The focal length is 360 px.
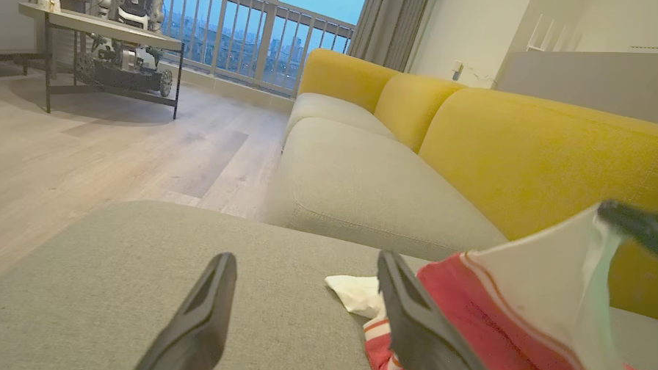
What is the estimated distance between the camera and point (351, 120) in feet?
6.448

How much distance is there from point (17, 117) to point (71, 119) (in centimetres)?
22.7

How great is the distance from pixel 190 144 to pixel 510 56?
66.98 inches

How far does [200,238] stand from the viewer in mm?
408

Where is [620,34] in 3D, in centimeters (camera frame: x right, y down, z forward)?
(120.8, -62.3, 160.2)

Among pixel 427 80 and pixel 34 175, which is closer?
pixel 34 175

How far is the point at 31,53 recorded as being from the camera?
2224 millimetres

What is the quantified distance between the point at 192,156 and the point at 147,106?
95.2cm

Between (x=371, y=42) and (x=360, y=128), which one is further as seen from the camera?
(x=371, y=42)

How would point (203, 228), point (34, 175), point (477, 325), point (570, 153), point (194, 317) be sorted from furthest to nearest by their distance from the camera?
point (34, 175) > point (570, 153) > point (203, 228) > point (477, 325) > point (194, 317)

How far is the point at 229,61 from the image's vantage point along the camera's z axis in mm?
3974

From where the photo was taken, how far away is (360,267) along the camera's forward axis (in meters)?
0.447

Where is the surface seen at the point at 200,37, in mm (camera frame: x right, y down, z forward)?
(-1346, -1548, 3886)

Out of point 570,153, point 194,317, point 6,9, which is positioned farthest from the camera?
point 6,9

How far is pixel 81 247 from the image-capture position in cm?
34.5

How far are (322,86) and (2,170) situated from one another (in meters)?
2.270

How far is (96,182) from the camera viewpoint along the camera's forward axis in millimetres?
1236

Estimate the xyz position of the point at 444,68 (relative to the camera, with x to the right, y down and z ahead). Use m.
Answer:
(0.805, -0.806, 2.684)

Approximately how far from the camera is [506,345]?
1.000 ft

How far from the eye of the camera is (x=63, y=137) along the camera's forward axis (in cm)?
151.5

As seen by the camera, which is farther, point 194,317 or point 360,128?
point 360,128

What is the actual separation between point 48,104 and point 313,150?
5.095ft

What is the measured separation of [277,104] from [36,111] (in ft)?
8.020
